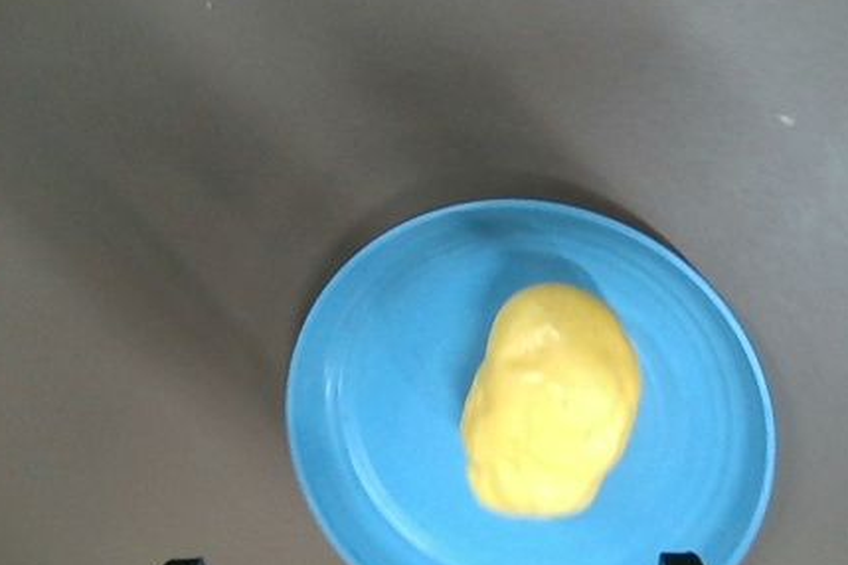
How wide is the potato where the fingers would close on it in cm?
5.9

So how long's the potato in cm?
8.7

What is the distance between the camera and the potato in cm?
27.0

